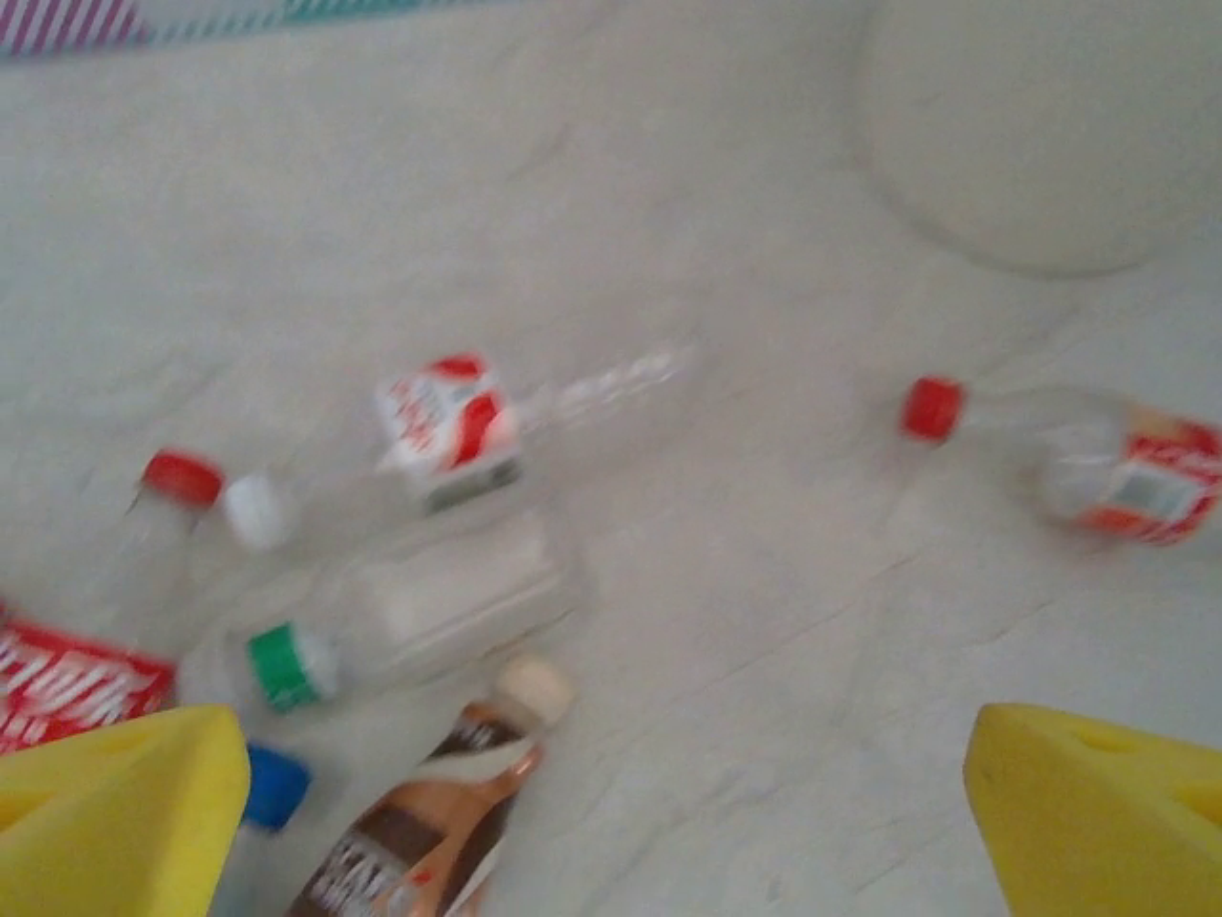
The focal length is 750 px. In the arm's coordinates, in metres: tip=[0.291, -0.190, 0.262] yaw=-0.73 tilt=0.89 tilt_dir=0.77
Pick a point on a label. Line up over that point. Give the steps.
Label: at (1165, 491)
Spot straight below the gripper: (558, 785)
Offset right in the image ~ 0.258 m
Offset up in the image ~ 0.112 m
Image right, in the arm's axes = (cos(yaw), sin(yaw)) = (cos(-0.73), sin(-0.73)) = (0.745, -0.667)
Image up, in the arm's axes = (-sin(yaw), cos(yaw)) = (0.667, 0.745)
Move = offset right * image right + offset up * image up = 0.258 * (0.745, -0.667) + 0.112 * (0.667, 0.745) = (0.267, -0.089) m
Goal = tip + move = (0.291, -0.190) + (0.267, -0.089) = (0.558, -0.279) m
Distance to move = sqrt(0.267**2 + (-0.089)**2) = 0.281 m
Lined up already (within 0.02 m)? 0.281 >= 0.02, so no
